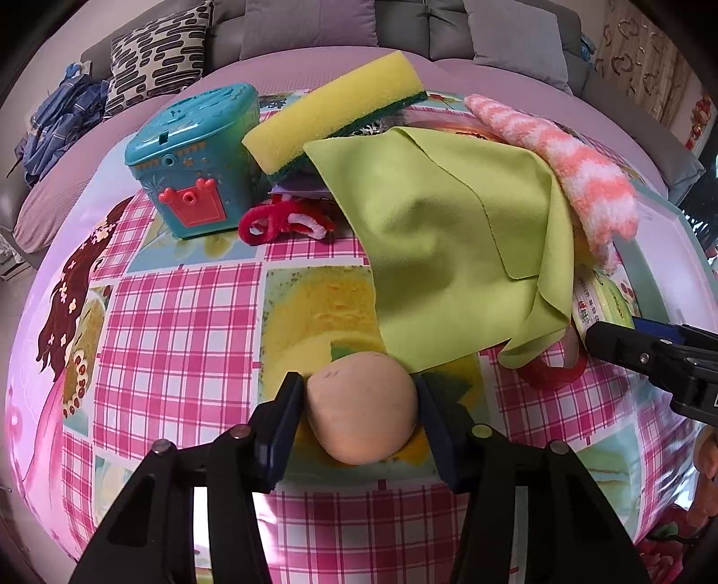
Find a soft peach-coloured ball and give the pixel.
<361, 411>
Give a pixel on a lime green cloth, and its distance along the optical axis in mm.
<452, 252>, 118 millimeters
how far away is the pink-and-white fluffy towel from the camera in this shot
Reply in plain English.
In this image, the depth of the pink-and-white fluffy towel is roughly 68 millimeters.
